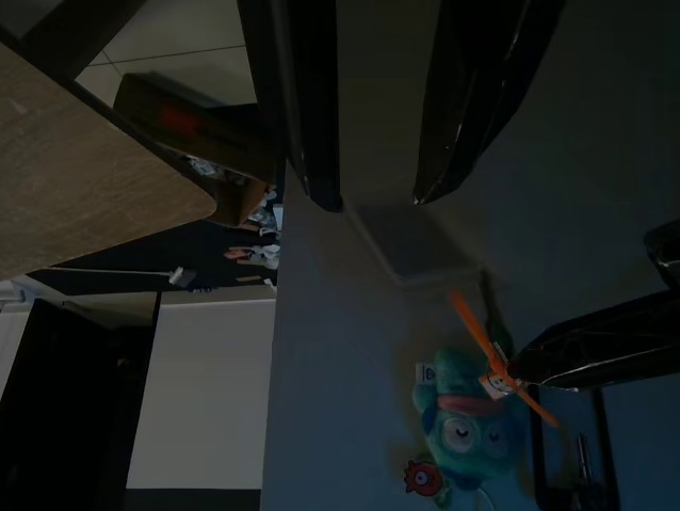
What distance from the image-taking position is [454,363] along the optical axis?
0.34 meters

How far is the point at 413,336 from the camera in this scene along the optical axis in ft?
1.29

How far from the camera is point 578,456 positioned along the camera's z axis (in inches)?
12.85

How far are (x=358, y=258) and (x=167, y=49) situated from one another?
0.92 metres

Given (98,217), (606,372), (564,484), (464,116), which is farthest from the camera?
(98,217)

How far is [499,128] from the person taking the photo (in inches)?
3.00

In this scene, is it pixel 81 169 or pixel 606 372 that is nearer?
pixel 606 372

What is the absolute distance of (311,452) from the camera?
14.16 inches

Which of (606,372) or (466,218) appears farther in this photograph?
(466,218)

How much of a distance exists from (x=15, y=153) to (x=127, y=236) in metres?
0.13

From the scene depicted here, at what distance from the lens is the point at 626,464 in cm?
32.8

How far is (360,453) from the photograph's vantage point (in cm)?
35.4

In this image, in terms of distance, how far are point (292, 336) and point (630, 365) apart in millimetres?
295

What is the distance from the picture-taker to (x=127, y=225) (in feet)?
1.41

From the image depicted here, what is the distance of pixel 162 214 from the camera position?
0.41 meters

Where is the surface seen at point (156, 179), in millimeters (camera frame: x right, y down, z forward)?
(-157, -65, 362)

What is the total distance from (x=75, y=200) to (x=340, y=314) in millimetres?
269

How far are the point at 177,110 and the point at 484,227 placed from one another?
1015mm

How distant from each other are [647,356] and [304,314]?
0.30m

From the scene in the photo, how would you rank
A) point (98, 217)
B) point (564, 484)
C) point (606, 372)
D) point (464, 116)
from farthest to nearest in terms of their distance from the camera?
1. point (98, 217)
2. point (564, 484)
3. point (606, 372)
4. point (464, 116)

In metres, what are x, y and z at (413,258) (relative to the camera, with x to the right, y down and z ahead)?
(0.073, 0.003, 0.426)

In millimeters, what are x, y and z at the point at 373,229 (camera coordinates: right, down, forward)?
(35, -27, 444)

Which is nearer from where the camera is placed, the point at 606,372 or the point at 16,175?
the point at 606,372
